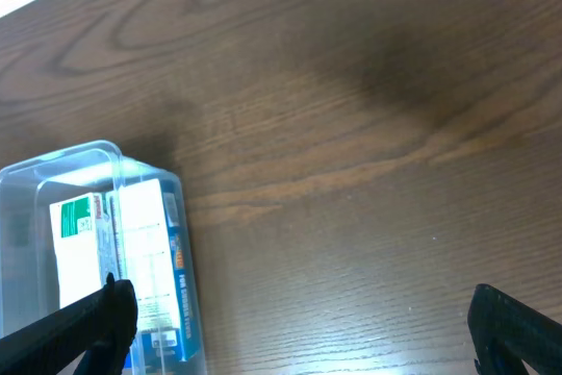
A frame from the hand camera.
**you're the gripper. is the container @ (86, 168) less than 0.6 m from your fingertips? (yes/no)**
Yes

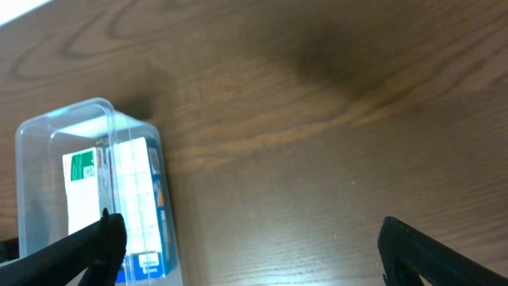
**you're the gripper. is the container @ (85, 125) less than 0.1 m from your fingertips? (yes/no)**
No

